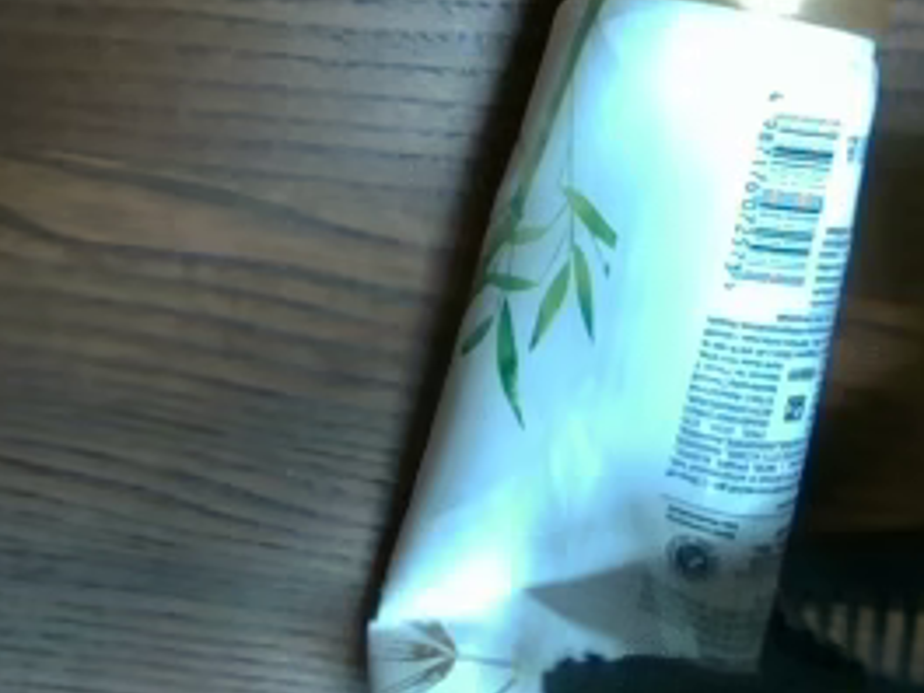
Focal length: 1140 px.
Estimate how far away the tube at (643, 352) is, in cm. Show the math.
Physical span ≈ 5.7 cm
Opposite edges: (469, 301), (812, 403)
Span in the image = sqrt((812 - 469)^2 + (403 - 301)^2) = 358 px
Distance from the camera = focal length * physical span / span in the image = 1140 * 5.7 / 358 = 18.2 cm
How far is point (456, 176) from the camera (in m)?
0.210
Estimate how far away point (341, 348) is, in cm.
21.3
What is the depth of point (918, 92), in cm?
21.6
